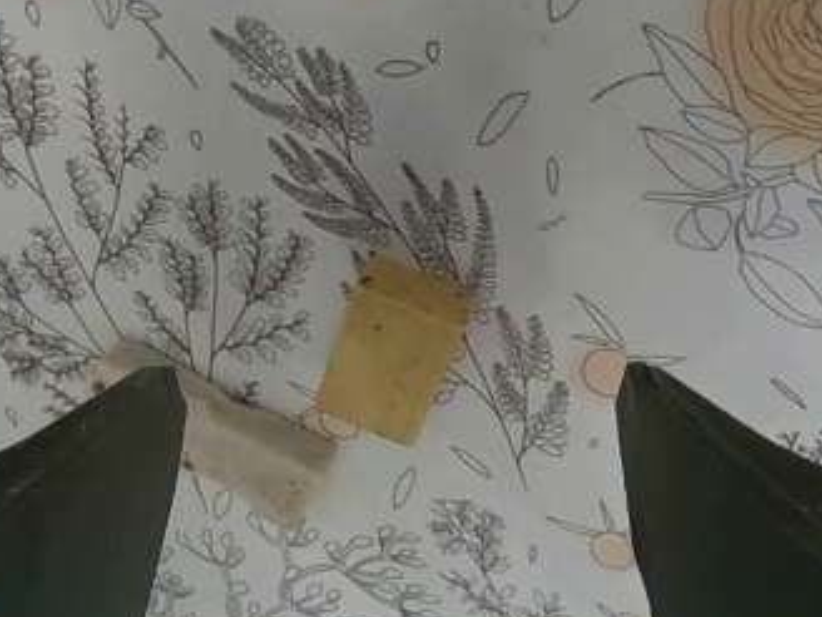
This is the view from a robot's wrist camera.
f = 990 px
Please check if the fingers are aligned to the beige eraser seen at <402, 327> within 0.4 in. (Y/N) N
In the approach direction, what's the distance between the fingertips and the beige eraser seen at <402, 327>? 2.7 cm forward.
